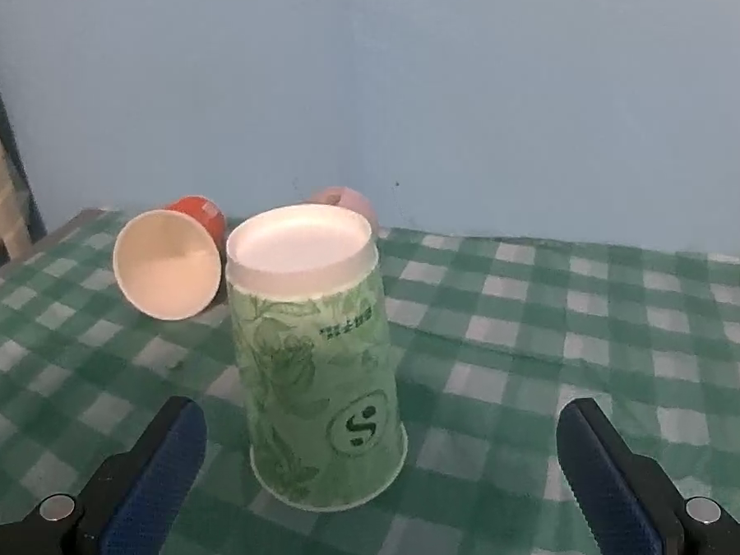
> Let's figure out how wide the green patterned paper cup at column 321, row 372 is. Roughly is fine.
About 7 centimeters.
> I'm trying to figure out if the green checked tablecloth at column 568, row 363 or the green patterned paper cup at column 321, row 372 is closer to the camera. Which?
The green patterned paper cup.
